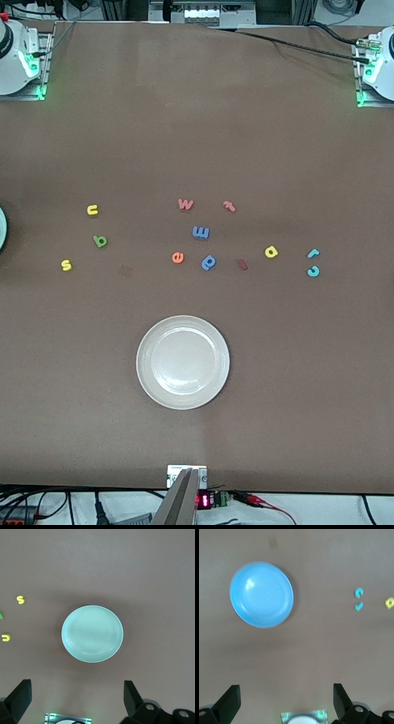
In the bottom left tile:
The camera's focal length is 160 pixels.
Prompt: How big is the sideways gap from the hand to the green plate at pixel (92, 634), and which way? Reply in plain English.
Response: Laterally, the green plate at pixel (92, 634) lies away from the gripper tips by 25 millimetres right.

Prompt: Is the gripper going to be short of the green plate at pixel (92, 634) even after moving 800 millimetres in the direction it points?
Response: Nope.

